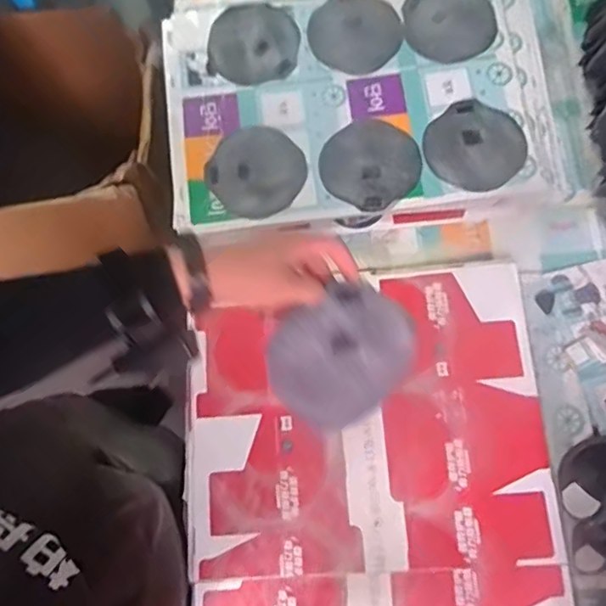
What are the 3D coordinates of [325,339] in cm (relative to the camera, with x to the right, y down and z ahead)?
(2.2, 3.5, 56.3)

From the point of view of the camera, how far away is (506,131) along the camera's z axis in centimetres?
89.7

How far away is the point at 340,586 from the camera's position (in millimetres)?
737

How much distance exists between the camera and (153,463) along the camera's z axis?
2.654ft

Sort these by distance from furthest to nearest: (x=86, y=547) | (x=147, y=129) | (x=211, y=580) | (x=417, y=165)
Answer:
(x=147, y=129)
(x=417, y=165)
(x=211, y=580)
(x=86, y=547)

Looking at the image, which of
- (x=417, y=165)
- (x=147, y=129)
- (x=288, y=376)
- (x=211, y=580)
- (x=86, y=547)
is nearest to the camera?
(x=86, y=547)

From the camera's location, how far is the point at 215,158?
0.893 m

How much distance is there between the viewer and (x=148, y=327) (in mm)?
476

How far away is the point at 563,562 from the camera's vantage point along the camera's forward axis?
724mm

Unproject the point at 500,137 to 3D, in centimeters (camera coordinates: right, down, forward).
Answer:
(30.5, -25.6, 89.3)

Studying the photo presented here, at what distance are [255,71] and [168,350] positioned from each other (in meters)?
0.611

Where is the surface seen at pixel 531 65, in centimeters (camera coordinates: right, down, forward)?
(37.1, -38.5, 93.7)

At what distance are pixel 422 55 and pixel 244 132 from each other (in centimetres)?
31.6

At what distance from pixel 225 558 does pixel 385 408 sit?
0.289 meters

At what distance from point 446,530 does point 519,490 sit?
109 millimetres

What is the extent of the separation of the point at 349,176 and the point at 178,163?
0.264 m

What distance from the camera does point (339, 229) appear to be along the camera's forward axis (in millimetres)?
869

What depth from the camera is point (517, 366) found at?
787 millimetres

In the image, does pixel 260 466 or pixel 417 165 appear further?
pixel 417 165

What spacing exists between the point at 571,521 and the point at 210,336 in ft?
1.725

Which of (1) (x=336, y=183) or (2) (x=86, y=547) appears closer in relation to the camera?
(2) (x=86, y=547)

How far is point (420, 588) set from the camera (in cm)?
73.3
